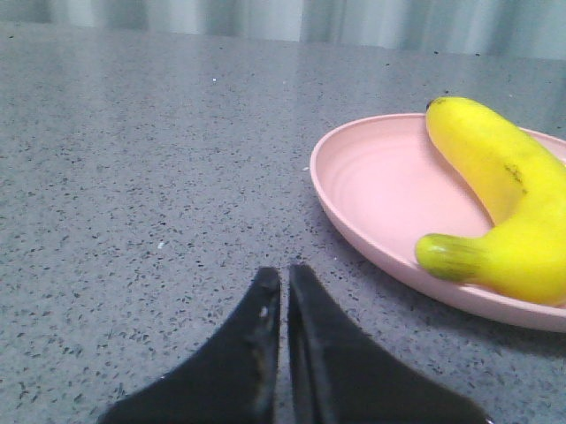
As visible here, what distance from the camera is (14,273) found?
7.53 inches

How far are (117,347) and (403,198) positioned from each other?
18.1 cm

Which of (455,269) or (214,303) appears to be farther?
(214,303)

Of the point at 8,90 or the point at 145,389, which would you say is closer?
the point at 145,389

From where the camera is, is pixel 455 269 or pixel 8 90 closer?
pixel 455 269

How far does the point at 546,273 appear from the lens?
164 millimetres

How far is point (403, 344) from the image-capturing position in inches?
6.96

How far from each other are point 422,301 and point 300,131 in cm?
19.3

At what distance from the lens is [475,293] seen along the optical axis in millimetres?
162

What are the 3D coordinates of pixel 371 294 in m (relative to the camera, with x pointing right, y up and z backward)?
(0.040, -0.046, -0.199)

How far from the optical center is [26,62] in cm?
44.5

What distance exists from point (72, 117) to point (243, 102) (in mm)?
144

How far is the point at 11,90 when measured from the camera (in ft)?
1.23

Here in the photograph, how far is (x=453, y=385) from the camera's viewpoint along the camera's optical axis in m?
0.16

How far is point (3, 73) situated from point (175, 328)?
0.36m

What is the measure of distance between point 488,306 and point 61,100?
35.3 cm

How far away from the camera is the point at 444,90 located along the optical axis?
19.35 inches

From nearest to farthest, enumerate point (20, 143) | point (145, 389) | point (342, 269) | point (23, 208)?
point (145, 389) < point (342, 269) < point (23, 208) < point (20, 143)

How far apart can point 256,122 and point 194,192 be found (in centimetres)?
12.3

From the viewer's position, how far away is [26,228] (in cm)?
21.9

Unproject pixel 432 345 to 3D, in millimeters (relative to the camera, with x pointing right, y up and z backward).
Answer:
(60, -61, -177)

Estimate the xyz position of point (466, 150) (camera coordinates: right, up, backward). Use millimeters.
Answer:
(109, 26, -262)

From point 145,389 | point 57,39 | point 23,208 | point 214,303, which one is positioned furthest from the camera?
point 57,39
